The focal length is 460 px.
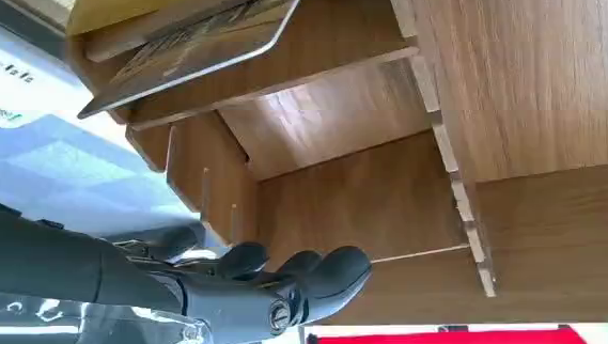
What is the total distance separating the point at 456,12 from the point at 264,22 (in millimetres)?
92

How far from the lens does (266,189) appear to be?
237 mm

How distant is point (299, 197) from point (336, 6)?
108mm

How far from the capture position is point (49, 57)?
0.691 ft

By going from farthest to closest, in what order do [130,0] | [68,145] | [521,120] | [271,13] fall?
1. [68,145]
2. [521,120]
3. [130,0]
4. [271,13]

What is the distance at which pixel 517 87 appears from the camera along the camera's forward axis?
0.595 feet

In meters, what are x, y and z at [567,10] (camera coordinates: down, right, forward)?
(-0.053, 0.084, 0.157)

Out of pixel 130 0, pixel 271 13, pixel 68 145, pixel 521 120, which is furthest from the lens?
pixel 68 145

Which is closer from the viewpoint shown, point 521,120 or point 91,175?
point 521,120

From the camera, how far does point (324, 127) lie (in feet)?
0.682

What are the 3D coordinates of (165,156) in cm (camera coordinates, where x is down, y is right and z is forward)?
(-0.6, -5.4, 17.5)

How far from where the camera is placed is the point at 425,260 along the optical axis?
0.220 metres

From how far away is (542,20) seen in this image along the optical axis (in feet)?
0.529

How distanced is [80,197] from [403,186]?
2855 millimetres

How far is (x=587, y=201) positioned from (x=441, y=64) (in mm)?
87

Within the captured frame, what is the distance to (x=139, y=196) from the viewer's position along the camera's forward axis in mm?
2703

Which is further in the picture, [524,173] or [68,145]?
[68,145]

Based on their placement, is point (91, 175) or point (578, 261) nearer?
point (578, 261)

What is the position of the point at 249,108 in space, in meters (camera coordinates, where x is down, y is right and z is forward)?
(-0.029, -0.025, 0.205)

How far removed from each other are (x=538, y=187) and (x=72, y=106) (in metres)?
0.234

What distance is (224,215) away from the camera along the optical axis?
209mm

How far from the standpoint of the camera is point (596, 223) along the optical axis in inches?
7.76

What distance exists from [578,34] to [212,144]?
0.471ft
